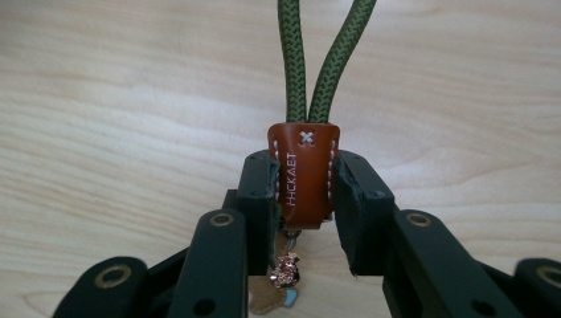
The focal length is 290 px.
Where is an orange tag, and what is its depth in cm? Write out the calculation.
Location: (302, 142)
Endpoints: (303, 123), (303, 228)
Apparent size = 228 − 123 = 105 px
Real size ≈ 3.4 cm
Depth = focal length × real size / apparent size = 290 × 3.4 / 105 = 9.4 cm
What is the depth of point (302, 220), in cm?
9.4
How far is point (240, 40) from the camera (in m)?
0.185
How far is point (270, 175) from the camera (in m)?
0.086
